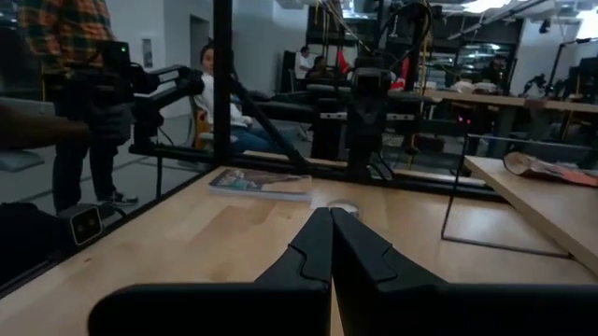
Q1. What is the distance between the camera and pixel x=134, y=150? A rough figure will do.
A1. Approx. 86 cm.

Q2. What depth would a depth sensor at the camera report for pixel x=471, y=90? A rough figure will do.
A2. Approx. 265 cm.

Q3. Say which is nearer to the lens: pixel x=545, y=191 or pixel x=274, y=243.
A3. Pixel x=545, y=191.

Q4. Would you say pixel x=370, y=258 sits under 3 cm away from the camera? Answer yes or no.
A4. No.

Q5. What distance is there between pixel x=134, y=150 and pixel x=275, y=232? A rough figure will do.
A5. Approx. 59 cm.

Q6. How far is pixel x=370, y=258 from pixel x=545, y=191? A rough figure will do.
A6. Approx. 38 cm.

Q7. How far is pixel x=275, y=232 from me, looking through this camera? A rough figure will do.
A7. Approx. 49 cm.

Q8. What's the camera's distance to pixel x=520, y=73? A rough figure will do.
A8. Approx. 466 cm.

